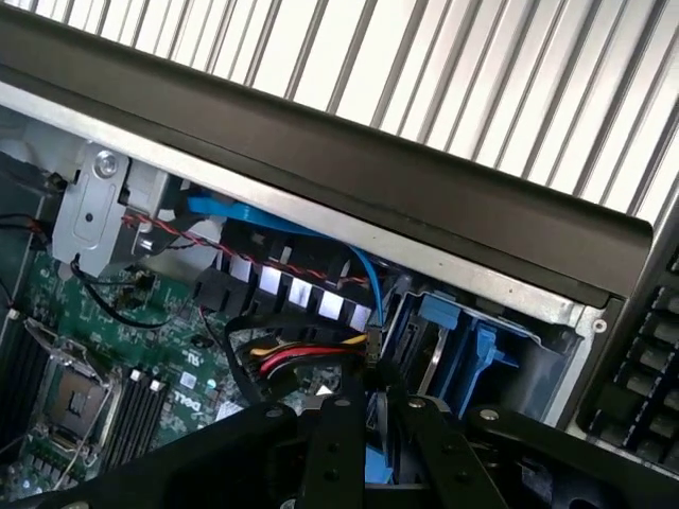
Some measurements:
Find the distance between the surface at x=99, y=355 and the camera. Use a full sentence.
The estimated depth of the surface at x=99, y=355 from the camera is 38 cm.
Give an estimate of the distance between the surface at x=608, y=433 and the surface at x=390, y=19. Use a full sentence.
The surface at x=608, y=433 and the surface at x=390, y=19 are 35 cm apart.
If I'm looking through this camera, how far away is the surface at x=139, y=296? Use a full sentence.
The surface at x=139, y=296 has a depth from the camera of 37 cm.
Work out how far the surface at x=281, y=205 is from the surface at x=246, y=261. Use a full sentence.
The direct distance between the surface at x=281, y=205 and the surface at x=246, y=261 works out to 9 cm.
